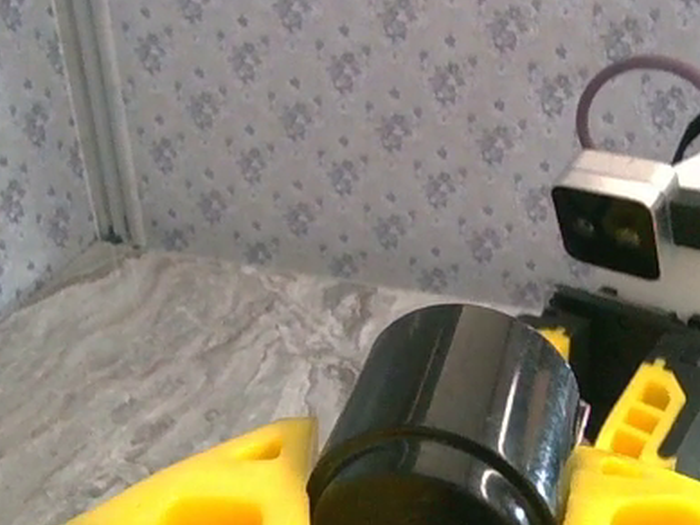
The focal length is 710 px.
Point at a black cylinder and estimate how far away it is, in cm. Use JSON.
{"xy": [448, 461], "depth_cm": 6.5}
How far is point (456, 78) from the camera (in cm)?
75.9
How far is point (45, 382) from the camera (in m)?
0.654
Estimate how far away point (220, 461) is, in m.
0.076
